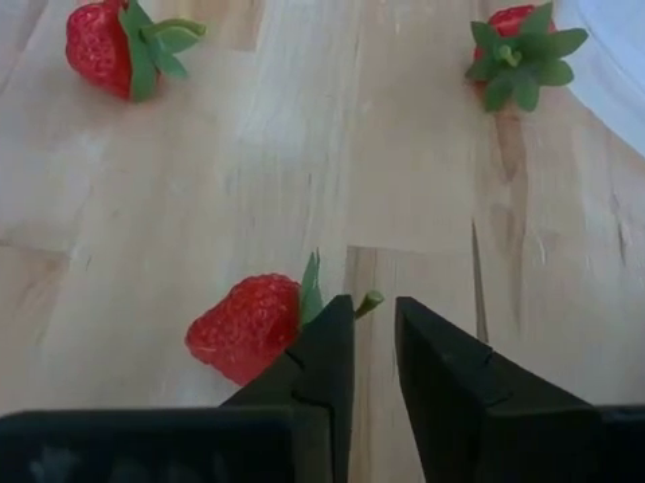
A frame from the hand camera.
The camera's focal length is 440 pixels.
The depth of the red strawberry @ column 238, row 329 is 11.7 centimeters.
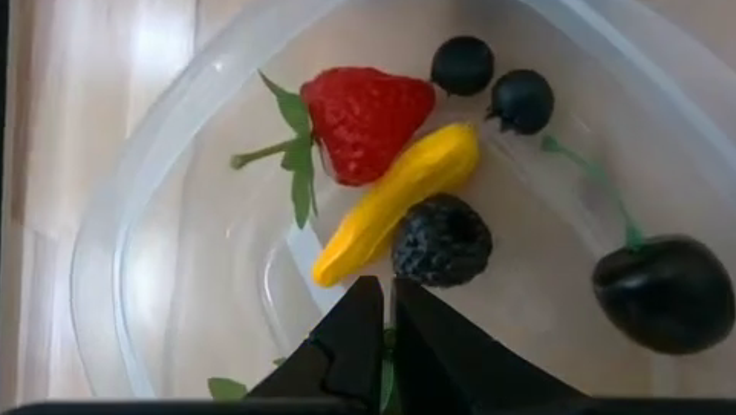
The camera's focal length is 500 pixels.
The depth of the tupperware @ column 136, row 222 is 20.9 centimeters.
